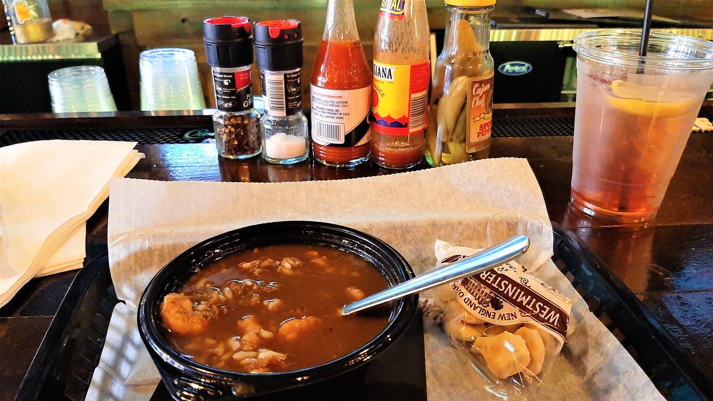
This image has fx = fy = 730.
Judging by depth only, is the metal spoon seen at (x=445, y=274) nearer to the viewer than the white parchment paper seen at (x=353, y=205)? yes
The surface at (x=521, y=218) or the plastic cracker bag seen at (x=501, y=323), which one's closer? The plastic cracker bag seen at (x=501, y=323) is the nearer one.
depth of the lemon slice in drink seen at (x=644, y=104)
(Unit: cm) About 46.8 centimetres from the camera.
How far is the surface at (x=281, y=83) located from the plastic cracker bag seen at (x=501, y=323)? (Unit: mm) Estimated: 263 millimetres.
